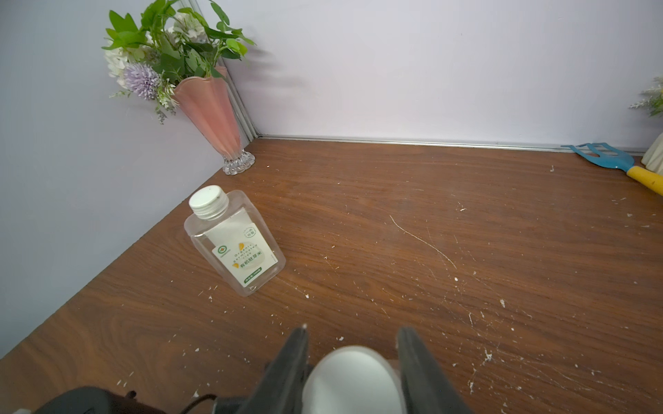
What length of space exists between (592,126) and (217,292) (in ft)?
2.421

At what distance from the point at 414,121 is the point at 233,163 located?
0.504 m

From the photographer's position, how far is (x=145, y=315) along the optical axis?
0.376 m

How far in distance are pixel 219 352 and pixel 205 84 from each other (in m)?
0.493

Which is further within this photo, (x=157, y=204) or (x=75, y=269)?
(x=157, y=204)

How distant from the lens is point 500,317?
0.939ft

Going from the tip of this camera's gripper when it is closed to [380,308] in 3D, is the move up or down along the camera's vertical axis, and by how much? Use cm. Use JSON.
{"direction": "down", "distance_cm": 7.8}

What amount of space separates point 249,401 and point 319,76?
667 millimetres

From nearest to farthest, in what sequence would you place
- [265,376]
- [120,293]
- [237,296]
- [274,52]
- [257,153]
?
[265,376]
[237,296]
[120,293]
[274,52]
[257,153]

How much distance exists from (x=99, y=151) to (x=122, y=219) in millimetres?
140

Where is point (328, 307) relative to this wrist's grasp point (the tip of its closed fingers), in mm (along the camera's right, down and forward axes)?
(-21, 82, 237)

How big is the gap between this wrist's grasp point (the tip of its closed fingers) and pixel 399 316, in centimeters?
24.1

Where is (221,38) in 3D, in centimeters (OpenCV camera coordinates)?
(-27.0, -35.3, 51.6)

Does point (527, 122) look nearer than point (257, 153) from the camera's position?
Yes

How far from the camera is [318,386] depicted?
7.1 cm

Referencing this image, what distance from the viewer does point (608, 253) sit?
0.320 metres

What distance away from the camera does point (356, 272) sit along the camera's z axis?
1.202 feet

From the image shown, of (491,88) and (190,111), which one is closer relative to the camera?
(491,88)

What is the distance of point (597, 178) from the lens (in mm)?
425

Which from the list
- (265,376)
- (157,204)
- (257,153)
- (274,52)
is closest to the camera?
(265,376)

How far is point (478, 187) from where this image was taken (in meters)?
0.462

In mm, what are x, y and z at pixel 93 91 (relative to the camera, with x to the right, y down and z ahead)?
(-486, -213, 452)

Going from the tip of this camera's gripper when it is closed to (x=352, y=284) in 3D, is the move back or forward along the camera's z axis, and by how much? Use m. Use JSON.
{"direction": "forward", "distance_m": 0.257}

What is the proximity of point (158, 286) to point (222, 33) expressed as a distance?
504 millimetres

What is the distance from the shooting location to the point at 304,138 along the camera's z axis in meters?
0.754

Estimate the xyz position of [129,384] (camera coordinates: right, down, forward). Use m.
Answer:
(-0.283, 0.216, 0.306)

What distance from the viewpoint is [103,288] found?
434mm
